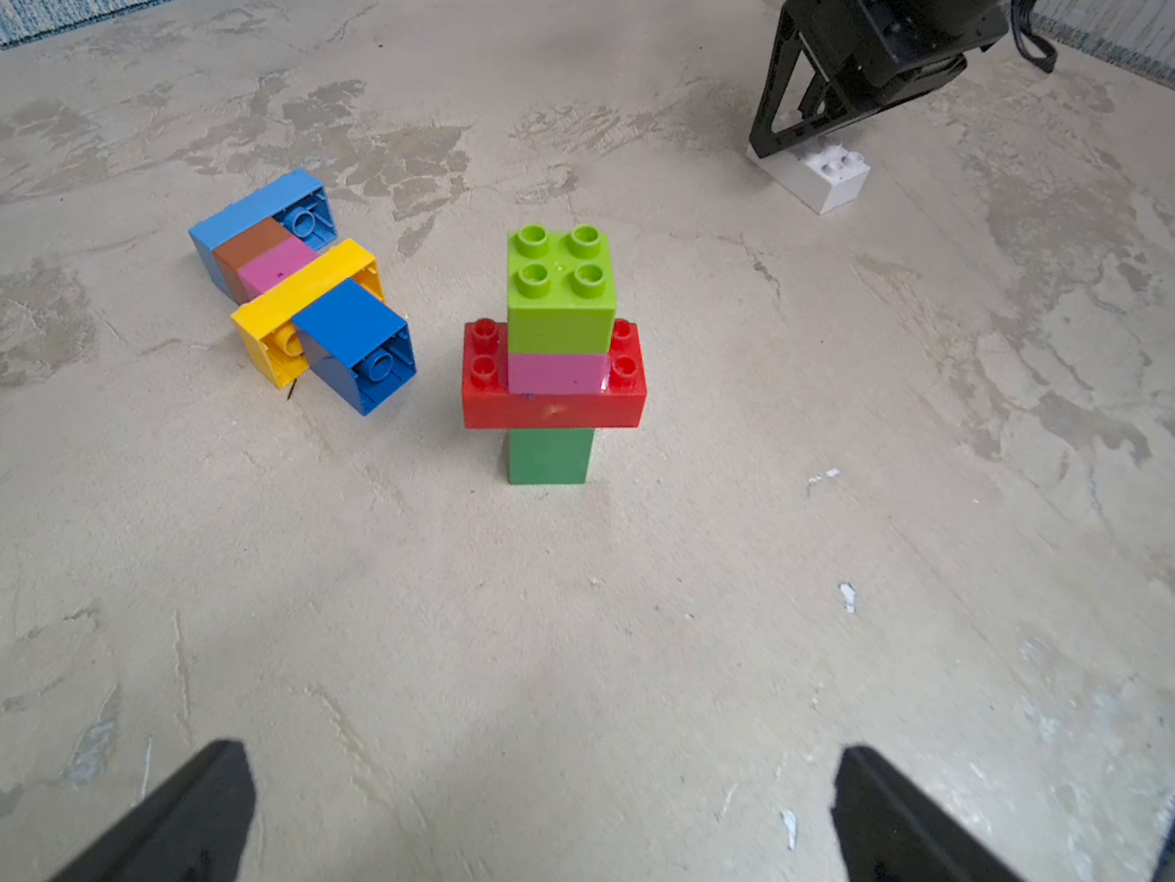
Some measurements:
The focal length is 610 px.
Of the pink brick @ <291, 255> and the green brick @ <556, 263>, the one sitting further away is the pink brick.
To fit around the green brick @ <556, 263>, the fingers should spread 3.0 cm.
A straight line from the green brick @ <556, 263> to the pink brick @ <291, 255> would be 15.1 cm long.
